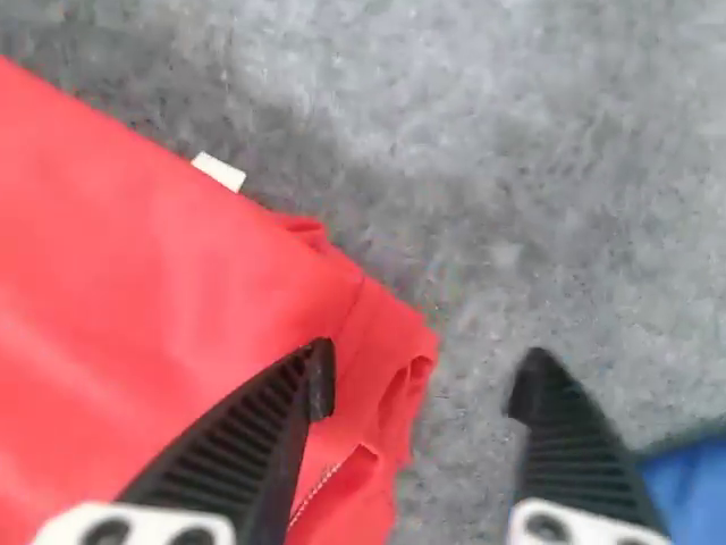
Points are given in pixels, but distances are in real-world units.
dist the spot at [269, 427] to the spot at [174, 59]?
About 11.3 cm
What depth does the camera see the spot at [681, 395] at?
About 19.3 cm
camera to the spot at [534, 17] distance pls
About 15.8 cm
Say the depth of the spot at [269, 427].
About 10.0 cm
